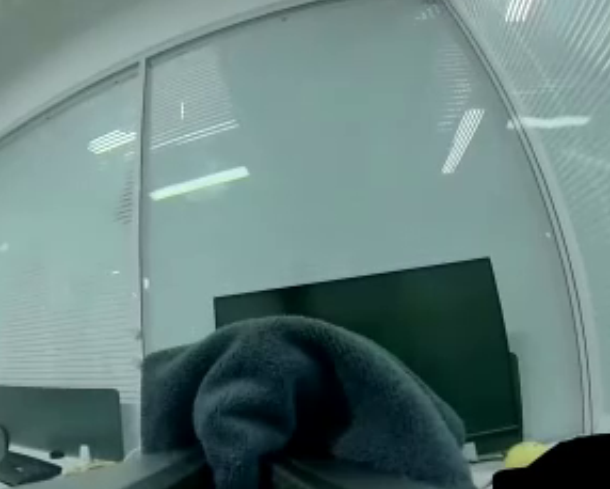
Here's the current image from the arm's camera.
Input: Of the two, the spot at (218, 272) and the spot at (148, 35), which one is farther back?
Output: The spot at (148, 35).
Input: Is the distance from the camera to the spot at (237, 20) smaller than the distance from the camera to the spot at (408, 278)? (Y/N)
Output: N.
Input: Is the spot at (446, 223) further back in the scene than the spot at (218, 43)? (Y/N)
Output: N.
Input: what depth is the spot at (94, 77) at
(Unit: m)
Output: Approximately 1.29 meters.
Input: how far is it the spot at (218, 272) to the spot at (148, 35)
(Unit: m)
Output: Approximately 1.25 meters.
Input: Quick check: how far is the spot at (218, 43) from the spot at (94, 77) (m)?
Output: Approximately 0.65 meters.
